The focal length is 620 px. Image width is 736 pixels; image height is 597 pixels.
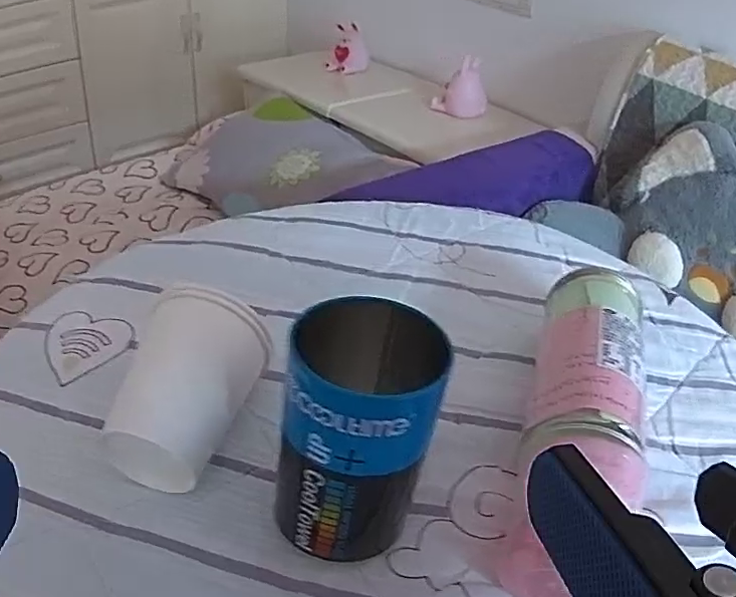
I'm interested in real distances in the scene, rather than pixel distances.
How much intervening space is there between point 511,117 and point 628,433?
4.316ft

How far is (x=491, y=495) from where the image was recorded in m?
0.307

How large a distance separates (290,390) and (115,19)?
188.6cm

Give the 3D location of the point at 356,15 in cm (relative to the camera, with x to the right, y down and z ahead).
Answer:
(-1.3, -87.9, 179.3)

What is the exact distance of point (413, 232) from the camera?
1.677 feet

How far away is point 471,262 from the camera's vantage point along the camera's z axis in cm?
47.9

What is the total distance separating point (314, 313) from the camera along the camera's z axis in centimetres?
25.1

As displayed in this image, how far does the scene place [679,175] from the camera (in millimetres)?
875

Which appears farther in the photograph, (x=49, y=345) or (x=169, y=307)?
(x=49, y=345)

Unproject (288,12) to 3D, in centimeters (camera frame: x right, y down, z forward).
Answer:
(-26.1, -103.0, 205.1)

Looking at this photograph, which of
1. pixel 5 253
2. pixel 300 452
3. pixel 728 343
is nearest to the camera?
pixel 300 452

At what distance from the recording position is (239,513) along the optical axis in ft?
0.934

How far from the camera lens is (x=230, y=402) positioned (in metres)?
0.302

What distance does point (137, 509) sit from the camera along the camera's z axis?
10.92 inches

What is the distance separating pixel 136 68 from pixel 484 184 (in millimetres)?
1422

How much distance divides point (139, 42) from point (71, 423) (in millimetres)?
1818

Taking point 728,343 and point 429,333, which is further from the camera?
point 728,343
